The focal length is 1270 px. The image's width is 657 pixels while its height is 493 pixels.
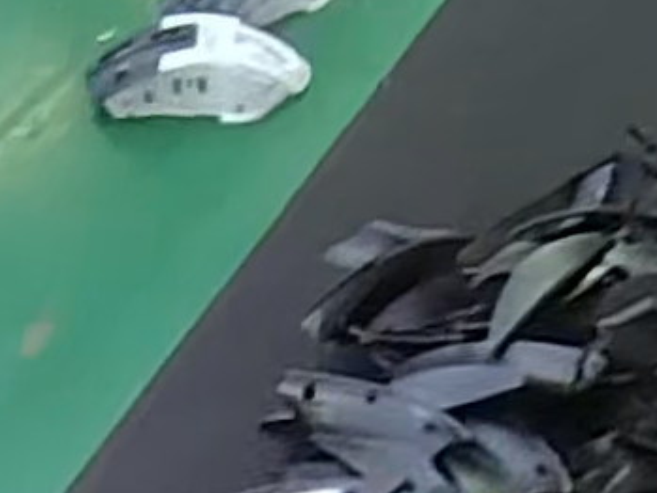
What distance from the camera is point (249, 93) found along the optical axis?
26.71 inches

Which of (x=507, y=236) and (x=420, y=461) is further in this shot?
(x=507, y=236)

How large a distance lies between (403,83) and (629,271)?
226 mm

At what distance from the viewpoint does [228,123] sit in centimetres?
67.7

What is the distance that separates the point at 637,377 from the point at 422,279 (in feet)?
0.287

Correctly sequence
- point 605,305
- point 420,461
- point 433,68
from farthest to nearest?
point 433,68, point 605,305, point 420,461

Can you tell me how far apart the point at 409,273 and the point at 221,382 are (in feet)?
0.305

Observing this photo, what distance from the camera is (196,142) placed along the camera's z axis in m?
0.674

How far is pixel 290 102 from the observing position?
2.273 feet

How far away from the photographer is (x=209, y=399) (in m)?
0.530

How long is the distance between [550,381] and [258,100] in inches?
10.85

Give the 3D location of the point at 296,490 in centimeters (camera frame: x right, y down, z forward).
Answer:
(-1.2, 8.4, 43.9)

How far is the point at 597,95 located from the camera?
827 mm

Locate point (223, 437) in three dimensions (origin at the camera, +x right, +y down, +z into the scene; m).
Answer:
(-0.043, 0.078, 0.517)

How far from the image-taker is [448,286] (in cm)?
52.1

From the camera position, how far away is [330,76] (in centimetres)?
70.9

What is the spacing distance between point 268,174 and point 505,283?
21.4cm

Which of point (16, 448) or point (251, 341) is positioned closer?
point (251, 341)

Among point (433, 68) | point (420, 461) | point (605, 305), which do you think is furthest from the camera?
point (433, 68)

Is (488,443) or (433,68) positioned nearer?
(488,443)

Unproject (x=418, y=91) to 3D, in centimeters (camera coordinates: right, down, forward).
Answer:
(4.9, -8.7, 72.3)

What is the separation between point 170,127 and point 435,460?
0.959ft

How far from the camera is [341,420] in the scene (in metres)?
0.468
